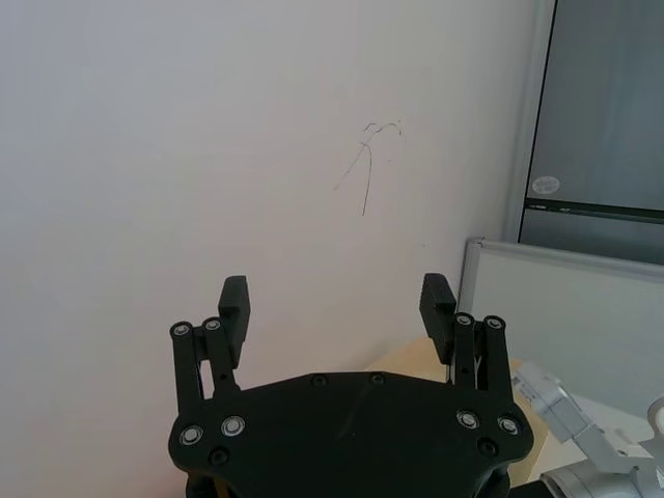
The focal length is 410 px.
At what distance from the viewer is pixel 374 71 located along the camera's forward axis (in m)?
0.576

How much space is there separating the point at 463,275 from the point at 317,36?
69.0 centimetres

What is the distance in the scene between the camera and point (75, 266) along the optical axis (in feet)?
1.083

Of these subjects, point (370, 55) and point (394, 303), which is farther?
point (394, 303)

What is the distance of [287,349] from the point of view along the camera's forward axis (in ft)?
1.822

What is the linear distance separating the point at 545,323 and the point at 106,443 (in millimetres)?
866

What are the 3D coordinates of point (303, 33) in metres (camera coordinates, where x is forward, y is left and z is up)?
(0.462, 0.031, 0.247)

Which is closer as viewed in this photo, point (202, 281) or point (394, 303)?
point (202, 281)

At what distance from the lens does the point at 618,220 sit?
3.588 ft

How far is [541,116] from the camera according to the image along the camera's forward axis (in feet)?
3.804

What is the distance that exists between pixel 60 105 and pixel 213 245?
18.3 centimetres

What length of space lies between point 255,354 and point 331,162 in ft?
0.881

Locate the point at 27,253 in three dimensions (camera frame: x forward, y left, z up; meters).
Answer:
(0.303, 0.227, -0.002)

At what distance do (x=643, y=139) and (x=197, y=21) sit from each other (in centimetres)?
115.2

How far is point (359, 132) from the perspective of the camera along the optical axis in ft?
1.912

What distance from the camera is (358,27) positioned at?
532mm

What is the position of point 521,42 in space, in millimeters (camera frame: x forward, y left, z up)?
(1019, -480, 526)

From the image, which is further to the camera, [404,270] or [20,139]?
[404,270]

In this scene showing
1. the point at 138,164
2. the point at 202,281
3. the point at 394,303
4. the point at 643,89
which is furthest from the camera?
the point at 643,89

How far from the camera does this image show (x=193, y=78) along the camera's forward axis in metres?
0.374

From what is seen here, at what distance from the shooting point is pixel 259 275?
491 mm

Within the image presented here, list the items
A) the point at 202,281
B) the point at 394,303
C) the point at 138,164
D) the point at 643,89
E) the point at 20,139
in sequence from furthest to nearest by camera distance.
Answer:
the point at 643,89 > the point at 394,303 > the point at 202,281 > the point at 138,164 > the point at 20,139

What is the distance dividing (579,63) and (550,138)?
0.200 meters
